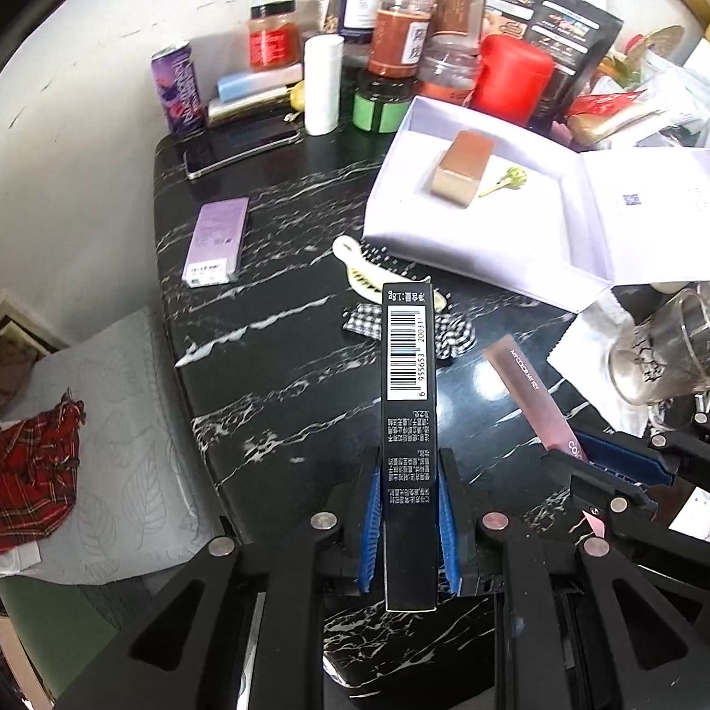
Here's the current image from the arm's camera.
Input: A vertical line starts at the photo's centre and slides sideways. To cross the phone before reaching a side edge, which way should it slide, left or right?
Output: Left
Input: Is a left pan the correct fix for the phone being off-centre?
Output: Yes
